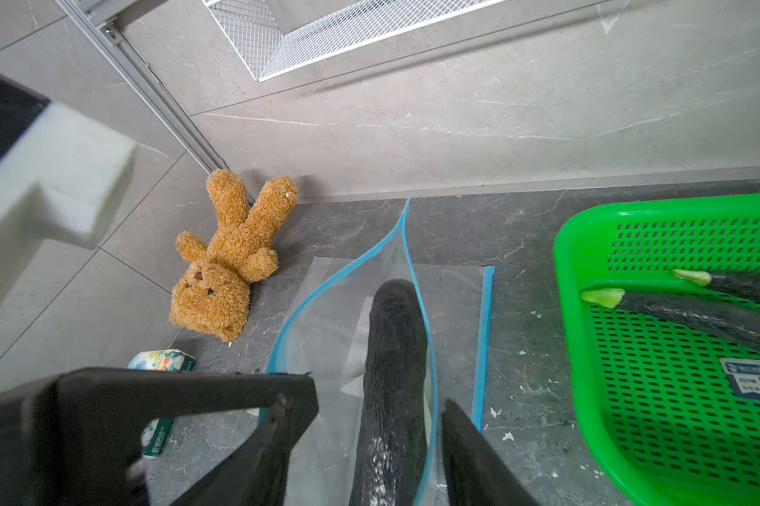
Operator: Quick check: if the gripper pushes 3 inches straight ahead, do the fingertips go beyond the green basket located at (x=686, y=445)?
Robot: No
Operator: Does going left move the gripper away from the green basket located at (x=686, y=445)?
Robot: Yes
Operator: To put the eggplant located at (x=703, y=319) at the green basket located at (x=686, y=445), which way in the frame must it move? Answer with up or down.
Robot: down
Operator: On which side of the gripper's jaws does the eggplant located at (x=703, y=319) appear in the photo, left or right?
Robot: right
